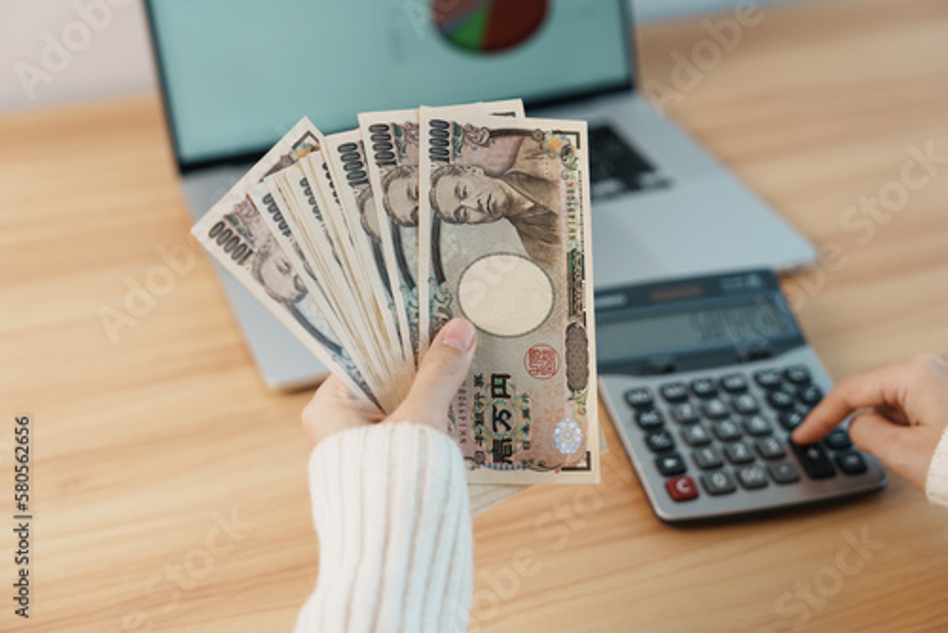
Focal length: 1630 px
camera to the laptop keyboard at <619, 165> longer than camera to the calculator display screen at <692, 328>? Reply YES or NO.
YES
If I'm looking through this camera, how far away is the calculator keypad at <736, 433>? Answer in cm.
~84.1 cm
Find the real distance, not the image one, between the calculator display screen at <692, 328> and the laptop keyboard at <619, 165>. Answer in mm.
~203 mm
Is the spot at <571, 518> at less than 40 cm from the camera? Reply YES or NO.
NO
